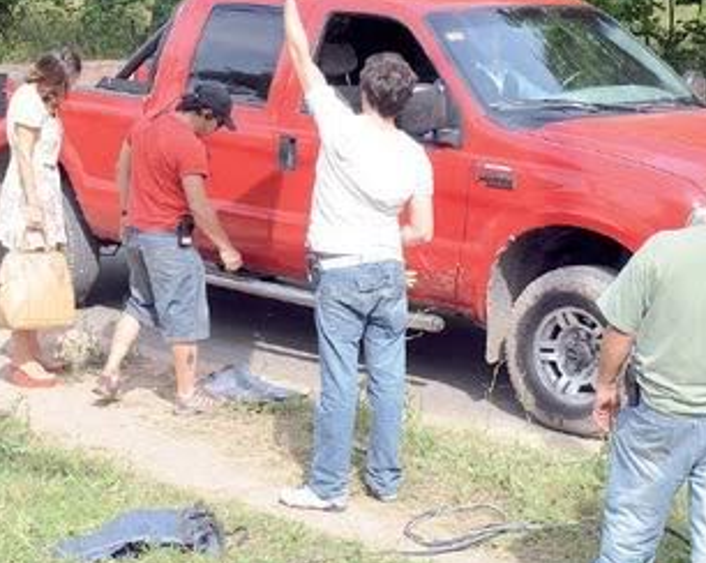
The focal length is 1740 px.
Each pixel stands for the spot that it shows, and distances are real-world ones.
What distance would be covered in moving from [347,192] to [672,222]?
1583 millimetres

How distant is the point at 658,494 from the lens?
5.30m

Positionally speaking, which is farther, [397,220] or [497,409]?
[497,409]

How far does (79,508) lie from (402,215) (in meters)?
1.65

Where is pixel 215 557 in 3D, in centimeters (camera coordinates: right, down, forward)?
(-45, 91, 581)

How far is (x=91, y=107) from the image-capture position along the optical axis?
31.7 ft

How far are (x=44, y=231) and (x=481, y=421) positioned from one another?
2241mm

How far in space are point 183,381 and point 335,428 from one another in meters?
1.62

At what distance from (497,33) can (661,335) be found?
3.53 m

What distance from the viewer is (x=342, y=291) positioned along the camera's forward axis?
6408 millimetres

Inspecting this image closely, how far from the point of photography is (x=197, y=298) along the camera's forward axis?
790 centimetres

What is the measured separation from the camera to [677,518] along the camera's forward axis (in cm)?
634

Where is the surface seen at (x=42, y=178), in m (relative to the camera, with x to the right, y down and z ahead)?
(-1.50, -0.50, 8.39)

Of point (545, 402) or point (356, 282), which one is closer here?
point (356, 282)

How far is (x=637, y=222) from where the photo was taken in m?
7.31

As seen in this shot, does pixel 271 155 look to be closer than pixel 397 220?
No

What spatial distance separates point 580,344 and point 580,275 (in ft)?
1.04

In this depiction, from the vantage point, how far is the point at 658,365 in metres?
5.17

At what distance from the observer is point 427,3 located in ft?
27.7

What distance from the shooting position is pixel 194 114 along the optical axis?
7.72m

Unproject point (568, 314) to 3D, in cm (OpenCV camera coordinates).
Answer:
(93, 14, 762)
